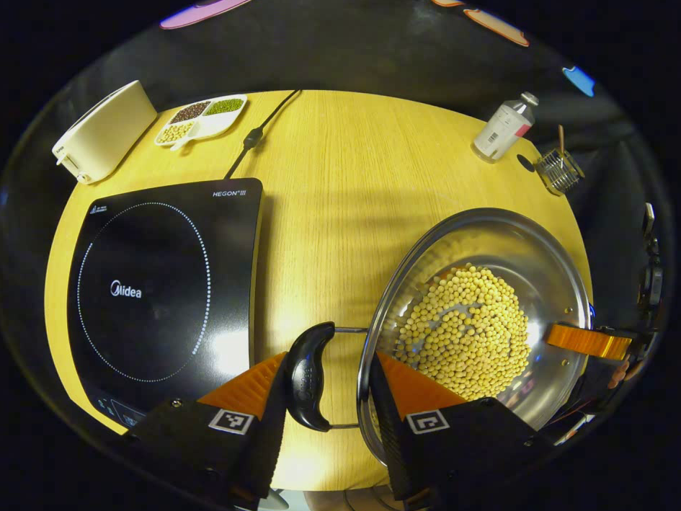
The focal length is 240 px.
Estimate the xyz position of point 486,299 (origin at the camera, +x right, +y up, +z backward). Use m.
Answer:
(0.146, -0.048, -0.192)

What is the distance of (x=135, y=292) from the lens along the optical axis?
0.442 feet

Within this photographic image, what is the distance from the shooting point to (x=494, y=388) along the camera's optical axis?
15.8 centimetres

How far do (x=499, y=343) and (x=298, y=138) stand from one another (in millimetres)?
349

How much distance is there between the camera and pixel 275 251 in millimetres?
205

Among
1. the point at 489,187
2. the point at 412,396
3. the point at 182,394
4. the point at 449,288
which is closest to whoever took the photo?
the point at 412,396

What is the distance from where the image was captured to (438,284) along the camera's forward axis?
19.3 cm

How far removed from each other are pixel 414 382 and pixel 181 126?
16.36 inches

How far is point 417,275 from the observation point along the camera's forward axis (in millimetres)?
178

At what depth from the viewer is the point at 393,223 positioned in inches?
8.90

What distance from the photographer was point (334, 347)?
19.2cm

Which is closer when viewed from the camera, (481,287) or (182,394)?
(182,394)

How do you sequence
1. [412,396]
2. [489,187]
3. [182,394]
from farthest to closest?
[489,187] > [182,394] > [412,396]

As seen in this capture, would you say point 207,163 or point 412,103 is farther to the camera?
point 412,103

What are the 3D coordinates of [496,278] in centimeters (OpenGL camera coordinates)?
(16.2, -2.6, -19.9)

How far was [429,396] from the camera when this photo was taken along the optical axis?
81 mm

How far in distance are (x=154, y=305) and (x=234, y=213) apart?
0.358 ft

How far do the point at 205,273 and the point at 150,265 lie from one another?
58 millimetres

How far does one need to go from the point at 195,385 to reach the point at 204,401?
3.30 inches

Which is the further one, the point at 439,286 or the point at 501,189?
the point at 501,189

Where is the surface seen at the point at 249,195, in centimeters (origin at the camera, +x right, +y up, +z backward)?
(-7.4, 5.6, -17.3)

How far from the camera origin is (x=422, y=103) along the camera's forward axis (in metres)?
0.322

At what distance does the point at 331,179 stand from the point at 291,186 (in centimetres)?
4.2
